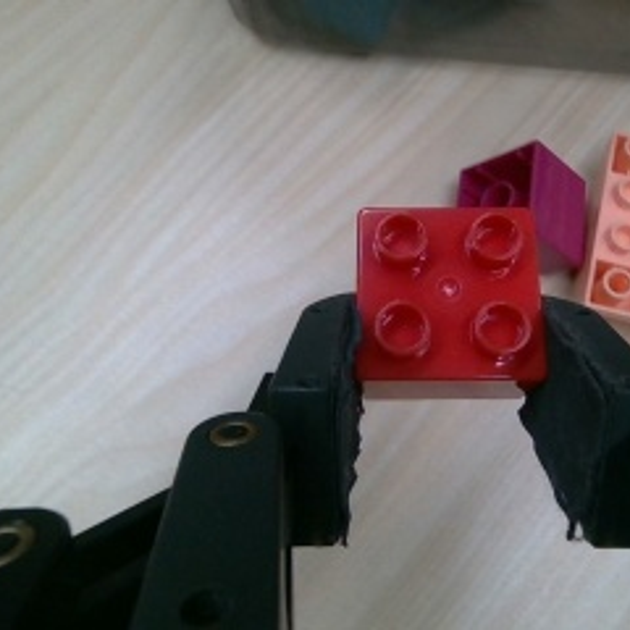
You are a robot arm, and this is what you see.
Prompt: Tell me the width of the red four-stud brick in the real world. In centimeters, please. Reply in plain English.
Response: It measures about 3.1 centimeters.

